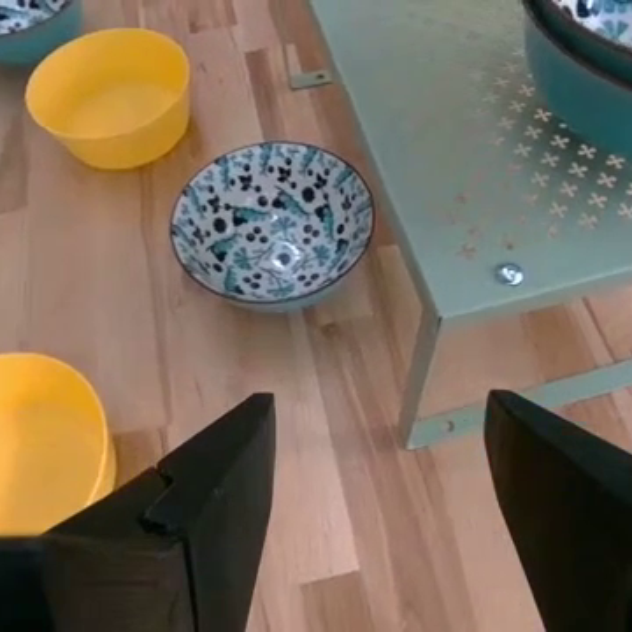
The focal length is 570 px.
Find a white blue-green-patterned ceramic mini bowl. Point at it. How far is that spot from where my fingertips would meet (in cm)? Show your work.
Where the fingertips would meet: pixel (387, 414), depth ≈ 10.9 cm
White blue-green-patterned ceramic mini bowl: pixel (274, 208), depth ≈ 38.4 cm
Ahead = object depth - fingertip depth = 38.4 - 10.9 = 27.5 cm
Right of the fingertips ≈ -4.9 cm
Down from the fingertips ≈ -9.2 cm
Distance = √(ahead² + right² + down²) = √(27.5² + (-4.9)² + (-9.2)²) = 29.4 cm
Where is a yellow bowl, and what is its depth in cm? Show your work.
Position in the image: (109, 81)
Opposite edges: (27, 99), (188, 99)
Size in pixels = 188 - 27 = 161 px
Physical size ≈ 11.8 cm
Depth = focal length × physical size / size in pixels = 570 × 11.8 / 161 = 41.8 cm
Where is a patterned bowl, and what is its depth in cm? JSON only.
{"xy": [13, 32], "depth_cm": 43.8}
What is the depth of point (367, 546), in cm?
29.8
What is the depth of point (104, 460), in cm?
28.0
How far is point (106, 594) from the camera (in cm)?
4.3
